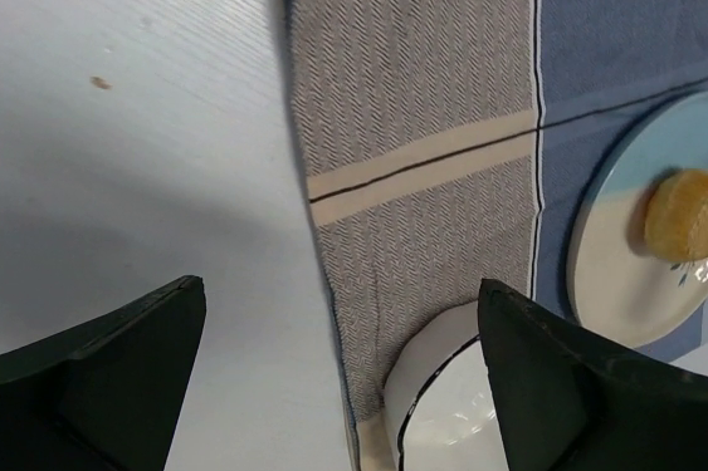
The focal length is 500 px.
Question: Compute the lateral displacement of the round bun at column 691, row 215 from the center of the fingertips. Report lengths in m. Return JSON. Count left as positive.
Answer: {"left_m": -0.228}

Question: In 3D, how far are the fingertips from the plate at column 630, row 297, in m? Return JSON.
Answer: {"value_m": 0.332}

Question: How far is it, along the gripper's heading, from the fingertips to the round bun at column 691, row 215, in m? Return JSON.
Answer: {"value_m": 0.136}

